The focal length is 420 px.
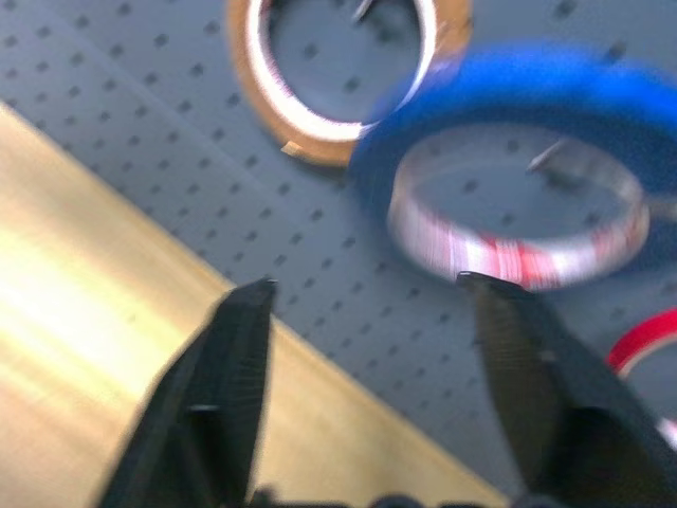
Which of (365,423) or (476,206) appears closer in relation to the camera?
(476,206)

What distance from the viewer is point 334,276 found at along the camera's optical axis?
0.865ft

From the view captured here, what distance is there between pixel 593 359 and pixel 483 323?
0.090 feet

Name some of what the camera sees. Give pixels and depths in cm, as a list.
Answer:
- tape (518,180): 18.8 cm

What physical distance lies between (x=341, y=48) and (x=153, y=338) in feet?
0.665

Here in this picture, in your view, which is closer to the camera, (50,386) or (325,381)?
(50,386)

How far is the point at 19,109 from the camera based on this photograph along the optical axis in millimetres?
284

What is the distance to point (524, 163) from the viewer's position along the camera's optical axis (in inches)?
7.20

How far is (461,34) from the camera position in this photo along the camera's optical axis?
16.1cm

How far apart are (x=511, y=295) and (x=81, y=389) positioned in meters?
0.237

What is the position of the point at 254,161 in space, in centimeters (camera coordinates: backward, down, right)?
(-23.5, -5.2, -4.4)

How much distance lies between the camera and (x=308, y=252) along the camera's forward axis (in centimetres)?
25.9

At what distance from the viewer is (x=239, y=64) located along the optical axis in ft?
0.631

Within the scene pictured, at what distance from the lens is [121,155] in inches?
10.75

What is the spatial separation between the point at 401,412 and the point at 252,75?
0.256 metres

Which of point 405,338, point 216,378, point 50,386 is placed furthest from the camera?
point 405,338

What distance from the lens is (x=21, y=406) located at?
0.696ft

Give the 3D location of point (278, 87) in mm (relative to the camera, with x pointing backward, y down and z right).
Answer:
(-196, -79, -26)
